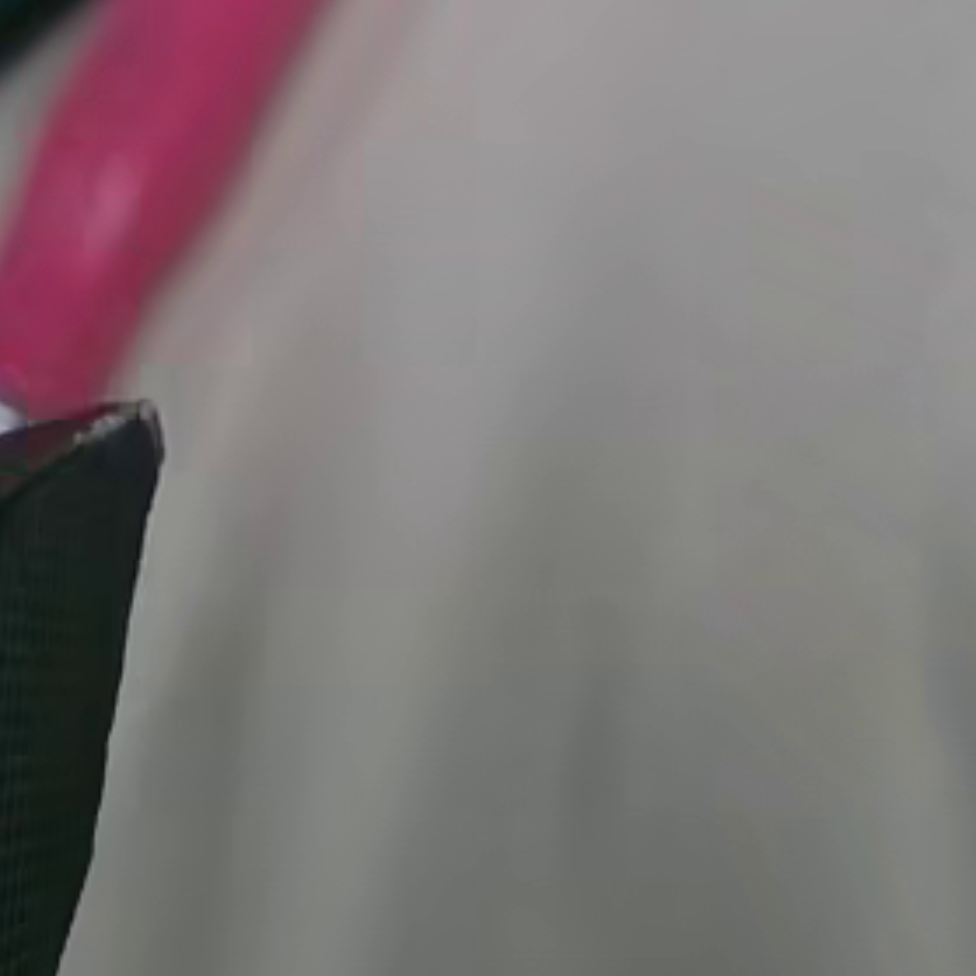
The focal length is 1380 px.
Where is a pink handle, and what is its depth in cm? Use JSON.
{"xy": [215, 1], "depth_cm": 16.0}
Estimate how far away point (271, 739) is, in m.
0.136
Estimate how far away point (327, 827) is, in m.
0.132
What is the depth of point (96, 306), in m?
0.150
